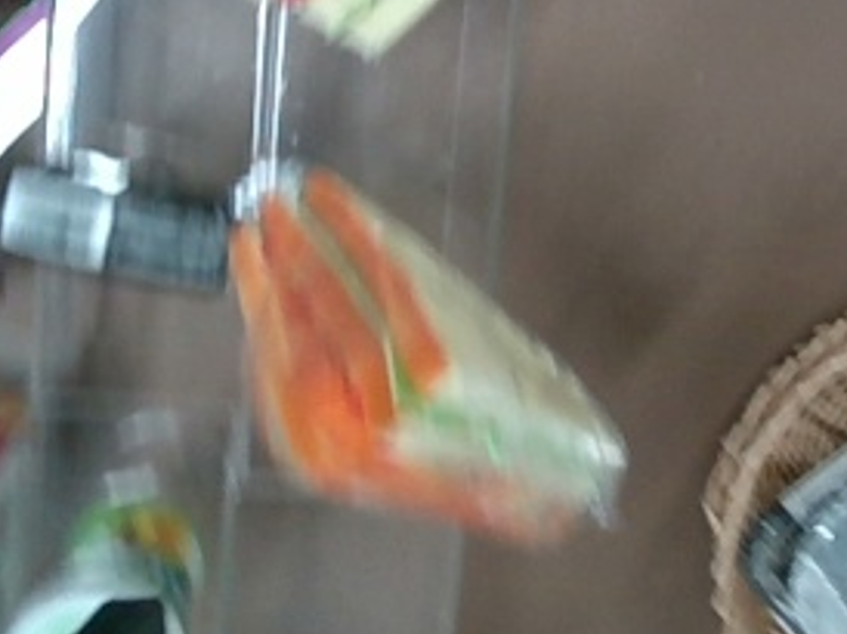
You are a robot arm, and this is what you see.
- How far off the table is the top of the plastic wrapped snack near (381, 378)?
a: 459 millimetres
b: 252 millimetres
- b: 252 millimetres
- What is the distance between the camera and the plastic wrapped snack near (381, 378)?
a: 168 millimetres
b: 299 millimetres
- b: 299 millimetres
